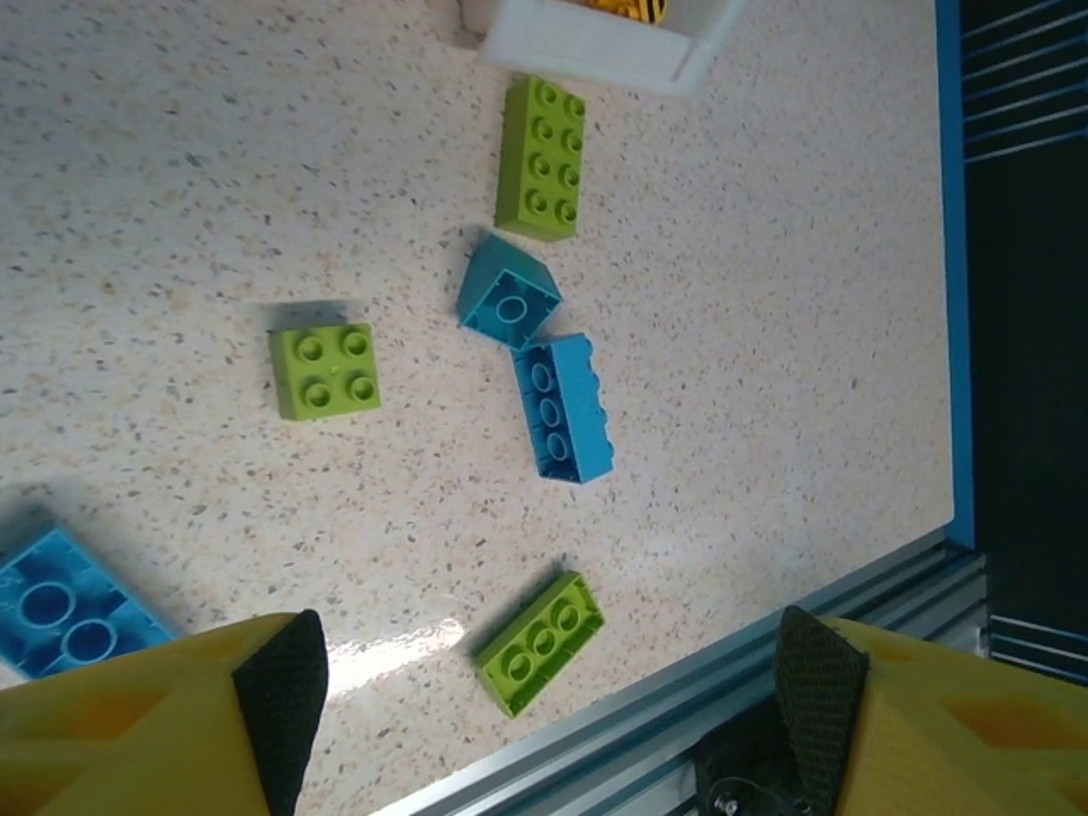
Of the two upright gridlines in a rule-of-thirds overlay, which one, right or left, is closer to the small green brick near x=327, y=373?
left
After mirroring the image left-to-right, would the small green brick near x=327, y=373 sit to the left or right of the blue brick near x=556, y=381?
right
